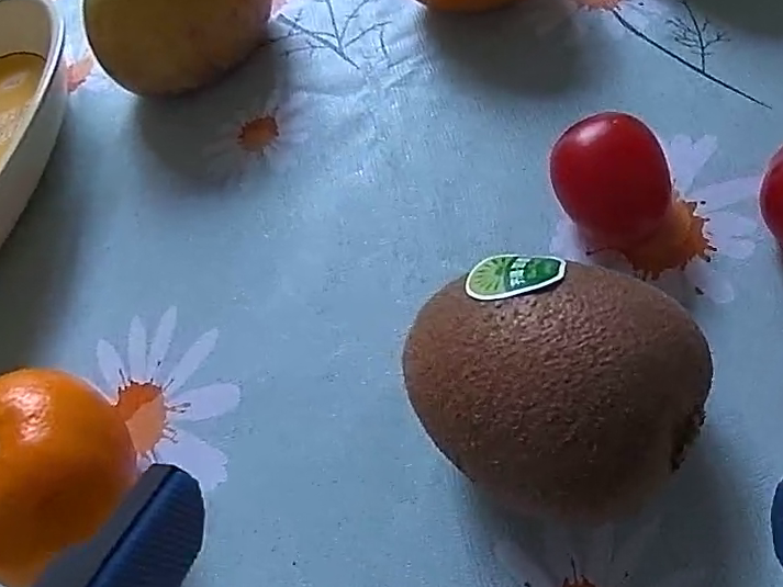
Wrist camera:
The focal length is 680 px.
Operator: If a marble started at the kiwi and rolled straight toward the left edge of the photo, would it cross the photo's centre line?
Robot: yes
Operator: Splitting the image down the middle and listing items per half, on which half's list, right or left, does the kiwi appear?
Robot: right
